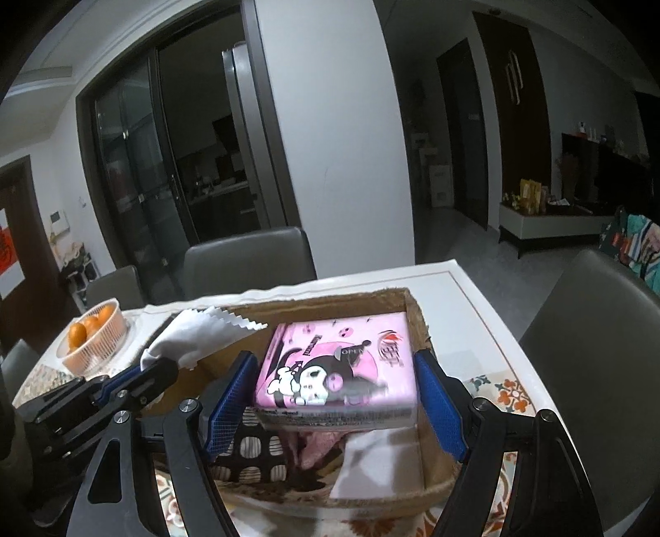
Operator: How far away does the point at (258, 279) sit from the point where this was shot?
1. 0.6 m
2. 1.3 m
Robot: 1. 0.6 m
Operator: Say the depth of the point at (232, 293).
1. 1.7 m
2. 3.0 m
3. 1.0 m
4. 0.6 m
Robot: 4. 0.6 m
Operator: camera to the point at (507, 283) distance pls
1. 1.6 m
2. 2.7 m
Robot: 1. 1.6 m
Operator: Pick the nearer of the point at (295, 178) and the point at (206, 219).
1. the point at (295, 178)
2. the point at (206, 219)
Robot: 1. the point at (295, 178)
Operator: Compared with the point at (526, 396), is the point at (510, 214) closer to the camera?
1. Yes
2. No
Robot: 2. No
Operator: What's the length of the vector from the point at (258, 279) to the point at (295, 178)?
1. 1.7 m
2. 0.8 m
Robot: 2. 0.8 m
Operator: Tell me the distance between the point at (206, 219) and the point at (510, 214).
1. 1.6 m
2. 0.3 m
3. 0.7 m
4. 3.6 m
Robot: 4. 3.6 m
